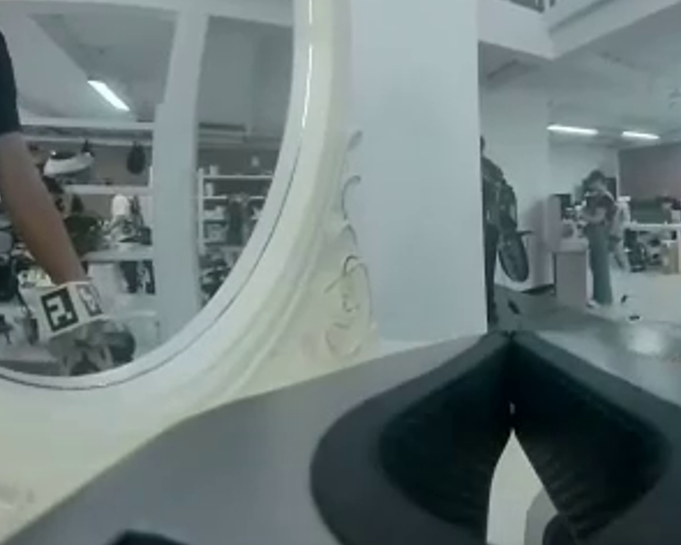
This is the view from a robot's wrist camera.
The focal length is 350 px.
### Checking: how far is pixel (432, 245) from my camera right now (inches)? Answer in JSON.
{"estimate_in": 32.3}

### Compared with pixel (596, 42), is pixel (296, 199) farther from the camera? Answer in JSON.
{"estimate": false}

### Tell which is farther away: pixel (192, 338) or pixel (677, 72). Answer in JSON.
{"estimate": "pixel (677, 72)"}

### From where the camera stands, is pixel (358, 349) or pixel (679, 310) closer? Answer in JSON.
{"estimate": "pixel (358, 349)"}

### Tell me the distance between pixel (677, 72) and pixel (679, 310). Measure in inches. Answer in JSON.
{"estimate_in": 114.2}

